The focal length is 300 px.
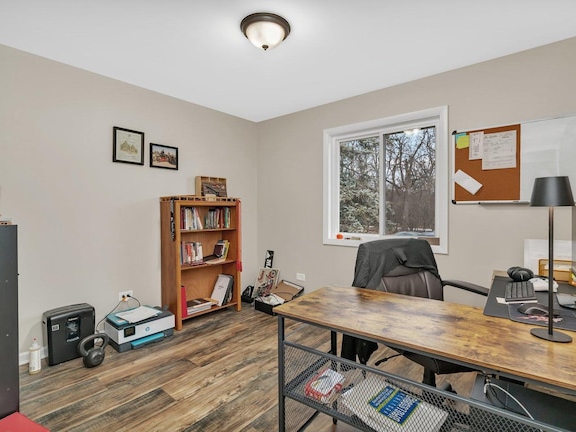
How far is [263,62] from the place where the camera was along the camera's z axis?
2659 millimetres

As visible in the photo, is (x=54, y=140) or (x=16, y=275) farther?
(x=54, y=140)

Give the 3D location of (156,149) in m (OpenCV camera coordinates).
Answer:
(-1.44, -0.73, 3.33)

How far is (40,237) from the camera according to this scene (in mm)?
2585

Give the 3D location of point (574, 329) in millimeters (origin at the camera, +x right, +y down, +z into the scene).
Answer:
(1160, 460, 1183)

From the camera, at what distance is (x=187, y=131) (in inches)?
143

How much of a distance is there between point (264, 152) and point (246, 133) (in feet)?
1.20

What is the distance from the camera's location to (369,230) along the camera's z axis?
11.5ft

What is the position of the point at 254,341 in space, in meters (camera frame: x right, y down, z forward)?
(-0.32, 1.21, 2.90)

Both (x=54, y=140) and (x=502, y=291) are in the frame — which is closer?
(x=502, y=291)

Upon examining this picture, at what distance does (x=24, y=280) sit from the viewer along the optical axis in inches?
98.8

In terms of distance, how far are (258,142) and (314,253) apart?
1.86m

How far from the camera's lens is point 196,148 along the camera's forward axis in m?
3.72

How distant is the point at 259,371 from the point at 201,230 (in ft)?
5.58

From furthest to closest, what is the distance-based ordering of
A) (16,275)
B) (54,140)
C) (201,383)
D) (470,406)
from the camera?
(54,140), (201,383), (16,275), (470,406)

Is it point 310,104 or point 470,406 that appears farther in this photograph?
point 310,104

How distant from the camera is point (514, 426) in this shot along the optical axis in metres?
0.99

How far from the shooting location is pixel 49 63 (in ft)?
8.60

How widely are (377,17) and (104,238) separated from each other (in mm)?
3016

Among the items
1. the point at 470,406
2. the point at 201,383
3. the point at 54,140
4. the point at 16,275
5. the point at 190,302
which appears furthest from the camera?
the point at 190,302

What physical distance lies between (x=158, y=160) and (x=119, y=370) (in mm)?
2073

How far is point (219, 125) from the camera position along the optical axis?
3951 millimetres

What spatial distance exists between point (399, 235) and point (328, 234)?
84 centimetres
